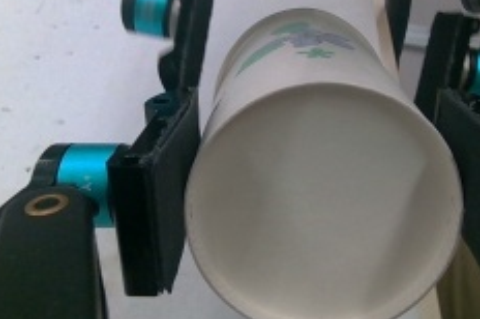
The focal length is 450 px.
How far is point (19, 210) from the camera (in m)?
0.067
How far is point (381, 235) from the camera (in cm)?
8.6
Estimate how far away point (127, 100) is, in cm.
26.6
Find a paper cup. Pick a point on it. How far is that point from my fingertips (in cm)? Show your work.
Where the fingertips would meet: at (315, 145), depth ≈ 11.4 cm
Paper cup: at (323, 185), depth ≈ 8.4 cm
Forward = object depth − fingertip depth = 8.4 − 11.4 = -3.0 cm
Right of the fingertips ≈ -0.1 cm
Down from the fingertips ≈ 0.6 cm
Total distance = √(forward² + right² + down²) = √((-3.0)² + (-0.1)² + 0.6²) = 3.1 cm
